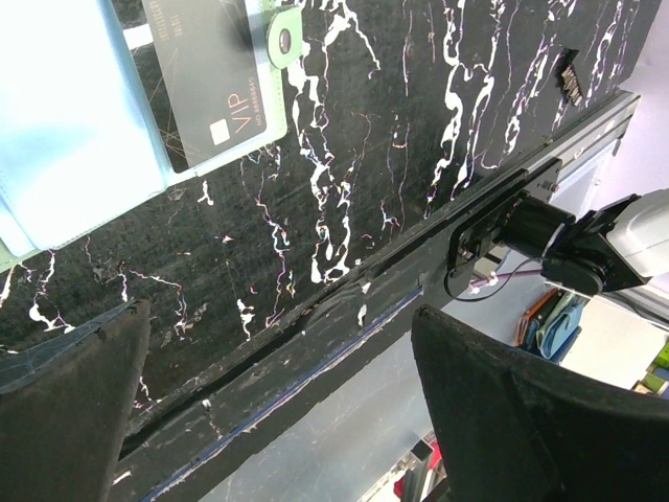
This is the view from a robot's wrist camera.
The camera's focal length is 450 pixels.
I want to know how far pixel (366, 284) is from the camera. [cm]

41.4

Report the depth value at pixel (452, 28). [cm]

31.4

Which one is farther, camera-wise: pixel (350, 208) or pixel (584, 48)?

pixel (584, 48)

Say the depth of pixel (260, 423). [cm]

39.5

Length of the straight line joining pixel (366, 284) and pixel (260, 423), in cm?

15.5

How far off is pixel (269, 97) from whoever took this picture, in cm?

22.1

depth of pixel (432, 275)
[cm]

49.6

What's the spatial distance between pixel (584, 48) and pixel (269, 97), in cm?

40.1

